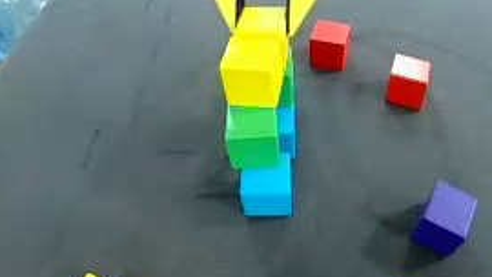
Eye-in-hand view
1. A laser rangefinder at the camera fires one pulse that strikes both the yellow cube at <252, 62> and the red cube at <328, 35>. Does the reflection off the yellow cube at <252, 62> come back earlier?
yes
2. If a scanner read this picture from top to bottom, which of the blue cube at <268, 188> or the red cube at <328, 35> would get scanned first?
the red cube
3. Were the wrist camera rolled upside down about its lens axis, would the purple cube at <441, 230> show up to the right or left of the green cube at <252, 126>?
left
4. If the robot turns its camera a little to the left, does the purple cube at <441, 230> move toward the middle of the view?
no
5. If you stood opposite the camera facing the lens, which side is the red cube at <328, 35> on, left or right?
left
